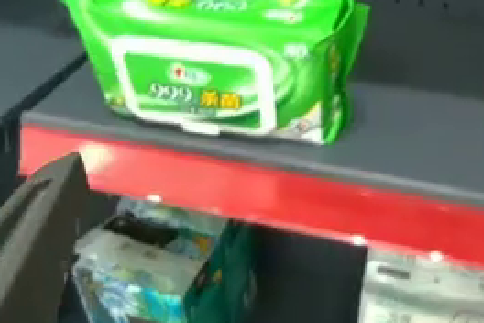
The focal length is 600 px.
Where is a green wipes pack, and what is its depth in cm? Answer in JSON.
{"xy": [213, 50], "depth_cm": 38.3}
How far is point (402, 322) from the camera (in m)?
0.66
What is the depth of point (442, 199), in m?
0.38
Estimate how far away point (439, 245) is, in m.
0.39
